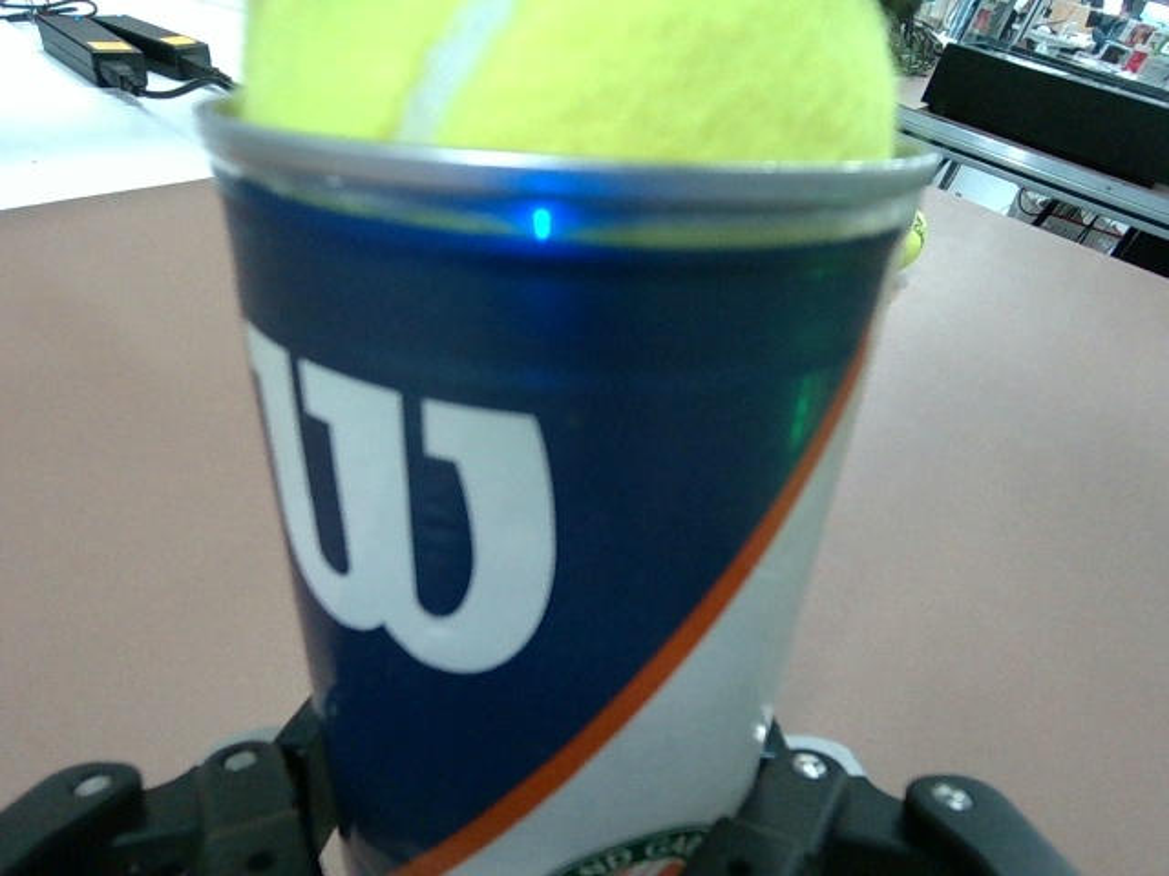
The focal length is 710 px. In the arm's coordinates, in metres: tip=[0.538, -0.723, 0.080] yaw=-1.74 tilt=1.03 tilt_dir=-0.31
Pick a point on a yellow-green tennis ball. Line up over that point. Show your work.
Yellow-green tennis ball: pixel (643, 81)
Going straight down, the gripper lands at: (500, 858)
Gap right in the image ≈ -0.014 m, after correcting for the viewing angle (in raw pixels, the point is right of the landing spot)
Gap up in the image ≈ -0.025 m, after correcting for the viewing angle (in raw pixels, the point is above the landing spot)
Image right, in the arm's axes = (cos(yaw), sin(yaw)) = (cos(-1.74), sin(-1.74)) = (-0.168, -0.986)
Image up, in the arm's axes = (-sin(yaw), cos(yaw)) = (0.986, -0.168)
Move = gap right · image right + gap up · image up = -0.014 · (-0.168, -0.986) + (-0.025) · (0.986, -0.168) = (-0.022, 0.018) m
Goal = tip + move = (0.538, -0.723) + (-0.022, 0.018) = (0.516, -0.705) m
Distance to move = √((-0.022)² + 0.018²) = 0.028 m
Lined up to begin with (within 0.02 m)? 0.028 ≥ 0.02, so no
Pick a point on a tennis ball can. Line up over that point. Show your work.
Tennis ball can: pixel (558, 384)
Going straight down, the gripper lands at: (500, 858)
Gap right in the image ≈ -0.017 m, after correcting for the viewing angle (in raw pixels, the point is right of the landing spot)
Gap up in the image ≈ -0.036 m, after correcting for the viewing angle (in raw pixels, the point is above the landing spot)
Image right, in the arm's axes = (cos(yaw), sin(yaw)) = (cos(-1.74), sin(-1.74)) = (-0.168, -0.986)
Image up, in the arm's axes = (-sin(yaw), cos(yaw)) = (0.986, -0.168)
Move = gap right · image right + gap up · image up = -0.017 · (-0.168, -0.986) + (-0.036) · (0.986, -0.168) = (-0.033, 0.023) m
Goal = tip + move = (0.538, -0.723) + (-0.033, 0.023) = (0.505, -0.700) m
Distance to move = √((-0.033)² + 0.023²) = 0.040 m
Lined up to begin with (within 0.02 m)? 0.040 ≥ 0.02, so no
